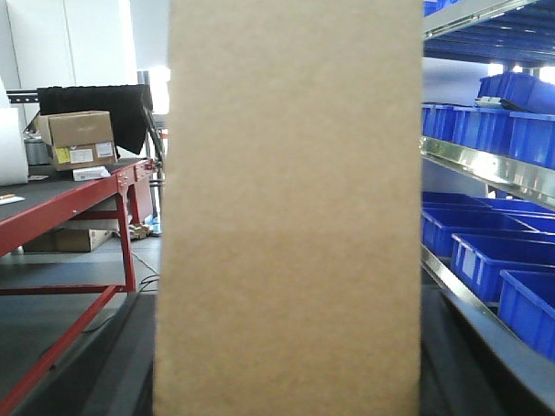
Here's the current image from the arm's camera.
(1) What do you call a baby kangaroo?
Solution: A baby kangaroo is called a joey.
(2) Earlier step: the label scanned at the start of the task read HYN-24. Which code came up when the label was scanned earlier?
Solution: HYN-24
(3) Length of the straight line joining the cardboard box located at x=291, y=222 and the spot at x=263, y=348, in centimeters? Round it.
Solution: It comes to 2 cm.
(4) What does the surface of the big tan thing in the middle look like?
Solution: It has a fine, speckled, grainy texture with small darker flecks.
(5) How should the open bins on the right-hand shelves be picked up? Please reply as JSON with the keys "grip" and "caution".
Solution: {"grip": "hold the rim on two opposite sides", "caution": "keep it level so anything inside doesn't spill"}
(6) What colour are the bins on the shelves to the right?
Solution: The bins are blue.
